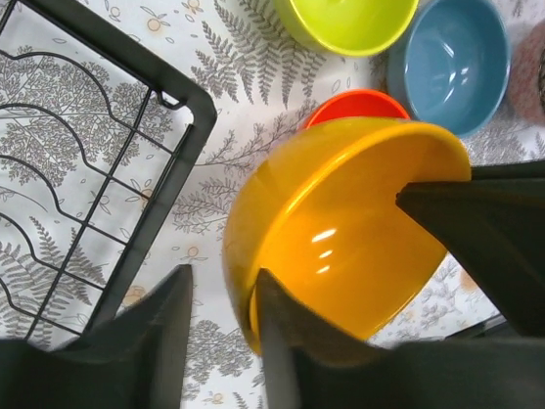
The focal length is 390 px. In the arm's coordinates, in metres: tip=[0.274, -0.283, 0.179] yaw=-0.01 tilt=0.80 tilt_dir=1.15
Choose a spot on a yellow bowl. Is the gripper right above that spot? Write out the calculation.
Yellow bowl: pixel (345, 22)
Going straight down, the gripper lands at: (222, 276)
Offset right in the picture ≈ 0.147 m
Offset up in the picture ≈ 0.149 m
Picture right, in the arm's axes = (cos(yaw), sin(yaw)) = (cos(-0.01), sin(-0.01)) = (1.000, -0.010)
Picture up, in the arm's axes = (-sin(yaw), cos(yaw)) = (0.010, 1.000)
Move = offset right × picture right + offset up × picture up = 0.147 × (1.000, -0.010) + 0.149 × (0.010, 1.000) = (0.148, 0.148) m
Target = tip + move = (0.274, -0.283) + (0.148, 0.148) = (0.422, -0.135) m
Length of the move = √(0.148² + 0.148²) = 0.209 m
Lined up (within 0.02 m)? 0.209 ≥ 0.02, so no
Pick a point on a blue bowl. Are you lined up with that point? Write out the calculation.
Blue bowl: pixel (450, 62)
Going straight down, the gripper lands at: (222, 276)
Offset right in the picture ≈ 0.272 m
Offset up in the picture ≈ 0.137 m
Picture right, in the arm's axes = (cos(yaw), sin(yaw)) = (cos(-0.01), sin(-0.01)) = (1.000, -0.010)
Picture up, in the arm's axes = (-sin(yaw), cos(yaw)) = (0.010, 1.000)
Move = offset right × picture right + offset up × picture up = 0.272 × (1.000, -0.010) + 0.137 × (0.010, 1.000) = (0.273, 0.134) m
Target = tip + move = (0.274, -0.283) + (0.273, 0.134) = (0.547, -0.149) m
Length of the move = √(0.273² + 0.134²) = 0.304 m
Lined up (within 0.02 m)? 0.304 ≥ 0.02, so no
